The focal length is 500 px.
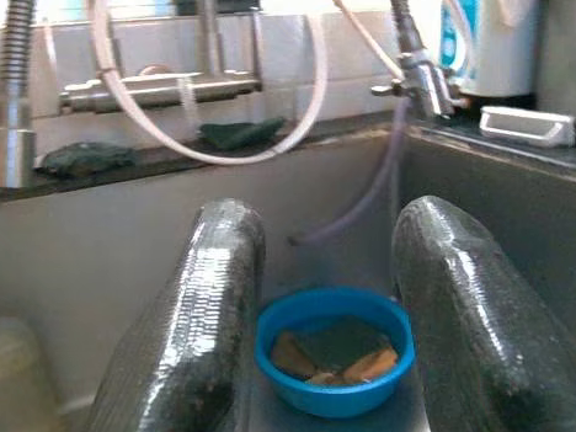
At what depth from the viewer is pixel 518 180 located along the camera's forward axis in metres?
0.414

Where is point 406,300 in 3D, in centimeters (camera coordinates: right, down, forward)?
(2.3, 1.6, 9.5)

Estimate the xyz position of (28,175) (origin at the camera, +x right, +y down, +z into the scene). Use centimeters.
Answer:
(-14.6, -2.3, 27.7)

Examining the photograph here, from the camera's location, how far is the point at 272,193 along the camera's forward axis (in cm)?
50.7

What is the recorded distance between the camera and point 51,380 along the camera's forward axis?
1.439 ft

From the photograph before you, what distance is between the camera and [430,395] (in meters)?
0.082

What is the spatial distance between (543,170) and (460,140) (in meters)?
0.093

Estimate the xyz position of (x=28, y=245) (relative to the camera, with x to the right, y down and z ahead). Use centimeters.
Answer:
(-21.9, 2.5, 41.9)

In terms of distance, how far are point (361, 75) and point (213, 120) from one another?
190 millimetres

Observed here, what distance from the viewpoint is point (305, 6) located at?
53.0cm

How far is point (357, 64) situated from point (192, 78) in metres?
0.211

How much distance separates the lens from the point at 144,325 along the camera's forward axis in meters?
0.065

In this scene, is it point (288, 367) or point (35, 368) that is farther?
point (288, 367)

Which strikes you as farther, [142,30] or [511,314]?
[142,30]

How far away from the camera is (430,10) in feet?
1.815

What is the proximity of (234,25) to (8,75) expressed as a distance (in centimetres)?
26.8

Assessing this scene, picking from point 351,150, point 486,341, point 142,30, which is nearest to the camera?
point 486,341

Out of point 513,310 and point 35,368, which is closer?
point 513,310

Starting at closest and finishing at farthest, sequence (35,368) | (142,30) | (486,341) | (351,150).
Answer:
(486,341) < (35,368) < (142,30) < (351,150)

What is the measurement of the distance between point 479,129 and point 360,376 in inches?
10.60

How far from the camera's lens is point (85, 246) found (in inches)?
17.31

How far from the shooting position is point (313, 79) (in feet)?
1.780

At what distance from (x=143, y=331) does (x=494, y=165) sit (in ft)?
1.400
